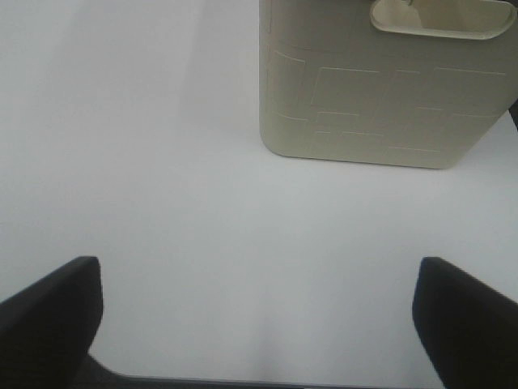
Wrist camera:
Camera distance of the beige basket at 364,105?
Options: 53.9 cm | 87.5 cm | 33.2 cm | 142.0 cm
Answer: 33.2 cm
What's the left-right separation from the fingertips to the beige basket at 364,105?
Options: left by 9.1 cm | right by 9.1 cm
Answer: right by 9.1 cm
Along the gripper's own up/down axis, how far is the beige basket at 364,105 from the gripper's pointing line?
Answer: up by 1.1 cm
